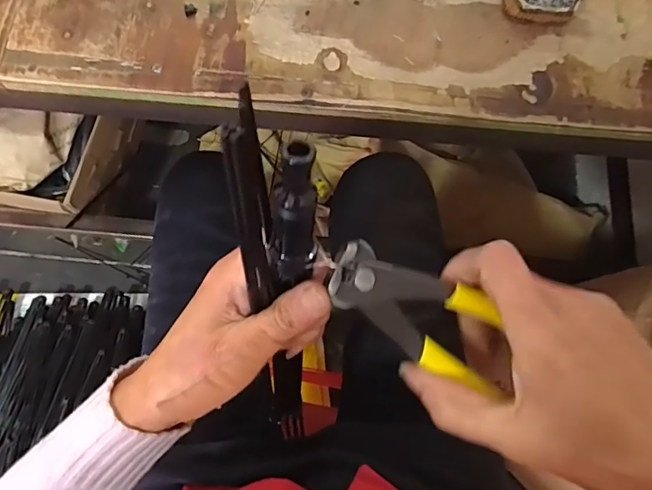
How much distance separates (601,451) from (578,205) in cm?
99.6

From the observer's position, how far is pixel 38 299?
983mm

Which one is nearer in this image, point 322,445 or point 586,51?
point 586,51

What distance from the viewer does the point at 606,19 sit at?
1.373 feet

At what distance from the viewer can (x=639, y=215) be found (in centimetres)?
92.9

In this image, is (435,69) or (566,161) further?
(566,161)

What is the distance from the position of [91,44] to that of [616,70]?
44.0 centimetres

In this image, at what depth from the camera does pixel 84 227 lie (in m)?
0.93

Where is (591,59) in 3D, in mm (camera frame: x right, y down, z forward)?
(221, -155, 409)

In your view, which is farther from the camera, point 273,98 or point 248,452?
point 248,452

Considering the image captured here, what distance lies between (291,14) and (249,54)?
5.4cm

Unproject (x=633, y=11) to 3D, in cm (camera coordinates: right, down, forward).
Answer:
(26.2, -20.0, 41.9)

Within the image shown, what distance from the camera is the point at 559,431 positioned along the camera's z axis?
0.22m

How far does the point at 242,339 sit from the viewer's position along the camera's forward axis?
23.9 cm

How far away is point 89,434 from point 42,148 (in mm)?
762

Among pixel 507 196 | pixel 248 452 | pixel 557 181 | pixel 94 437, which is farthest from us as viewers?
pixel 557 181

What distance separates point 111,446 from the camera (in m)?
0.26

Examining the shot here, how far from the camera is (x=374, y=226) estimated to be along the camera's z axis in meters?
0.48

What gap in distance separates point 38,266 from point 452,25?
3.359ft

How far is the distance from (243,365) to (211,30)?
29.9 cm

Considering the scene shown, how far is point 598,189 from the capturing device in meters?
1.07

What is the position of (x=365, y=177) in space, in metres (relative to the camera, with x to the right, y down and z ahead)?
(0.040, -0.069, 0.493)

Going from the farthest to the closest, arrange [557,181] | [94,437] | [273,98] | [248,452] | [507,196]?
[557,181], [507,196], [248,452], [273,98], [94,437]
